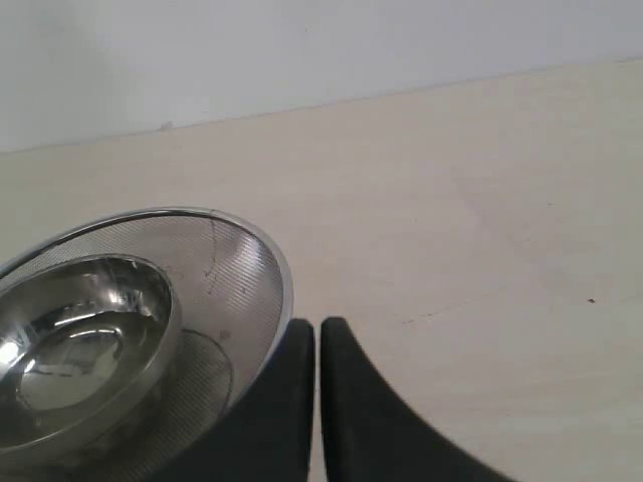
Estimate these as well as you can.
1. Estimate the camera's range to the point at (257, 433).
7.0 cm.
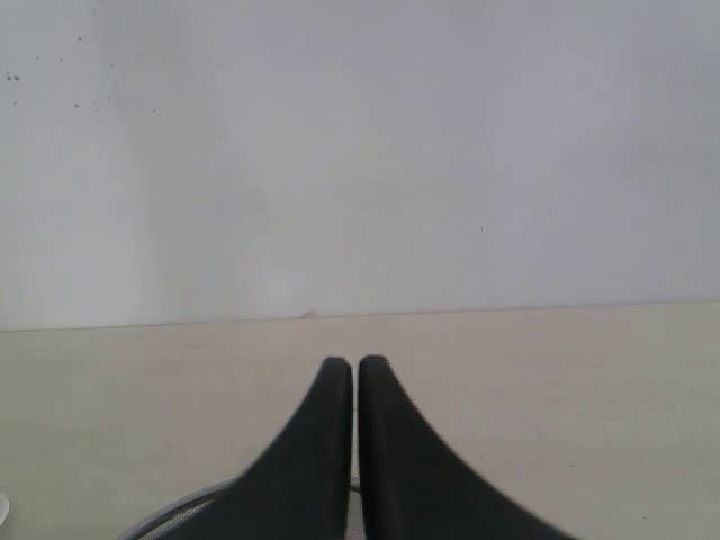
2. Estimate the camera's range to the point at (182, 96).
58.7 cm.
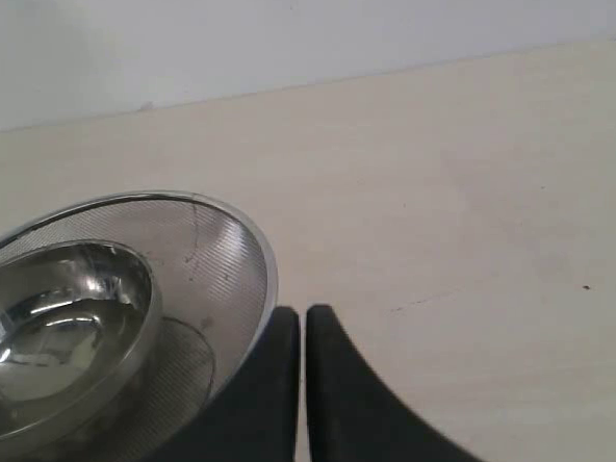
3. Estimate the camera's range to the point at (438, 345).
31.8 cm.
